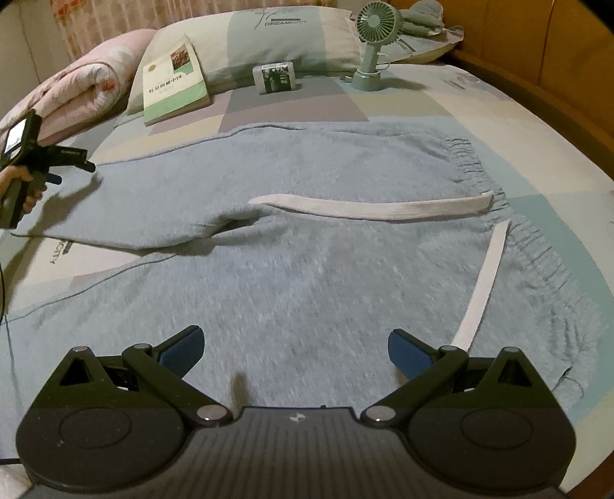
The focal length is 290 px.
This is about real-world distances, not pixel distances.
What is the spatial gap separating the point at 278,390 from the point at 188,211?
220mm

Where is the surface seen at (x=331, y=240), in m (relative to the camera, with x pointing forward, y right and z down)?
(0.229, 0.026, -0.019)

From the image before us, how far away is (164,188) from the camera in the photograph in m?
0.341

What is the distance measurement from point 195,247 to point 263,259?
2.82 inches

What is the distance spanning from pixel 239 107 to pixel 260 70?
95 millimetres

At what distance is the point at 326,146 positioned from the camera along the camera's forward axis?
337 millimetres

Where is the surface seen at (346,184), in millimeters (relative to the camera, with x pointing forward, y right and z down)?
(282, 49, -82)

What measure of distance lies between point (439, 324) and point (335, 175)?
18.9 cm

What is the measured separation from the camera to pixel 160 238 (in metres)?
0.246

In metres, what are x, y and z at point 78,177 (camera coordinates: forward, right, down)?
(0.434, -0.451, -0.177)

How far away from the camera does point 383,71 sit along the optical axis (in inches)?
23.49

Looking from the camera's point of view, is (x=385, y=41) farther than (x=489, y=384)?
Yes

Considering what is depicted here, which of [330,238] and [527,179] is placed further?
[527,179]

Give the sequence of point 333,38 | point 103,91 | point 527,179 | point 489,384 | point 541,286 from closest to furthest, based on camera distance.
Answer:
point 489,384 → point 541,286 → point 527,179 → point 333,38 → point 103,91

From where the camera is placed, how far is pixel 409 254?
215 millimetres

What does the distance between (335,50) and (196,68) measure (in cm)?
33.1

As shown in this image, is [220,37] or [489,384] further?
[220,37]

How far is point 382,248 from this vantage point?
0.221 metres

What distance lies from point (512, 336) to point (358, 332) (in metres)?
0.118

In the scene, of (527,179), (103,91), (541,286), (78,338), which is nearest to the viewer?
(541,286)

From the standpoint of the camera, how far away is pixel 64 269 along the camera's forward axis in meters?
0.269

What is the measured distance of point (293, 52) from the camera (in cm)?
53.5

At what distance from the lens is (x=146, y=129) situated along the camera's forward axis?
52.4cm
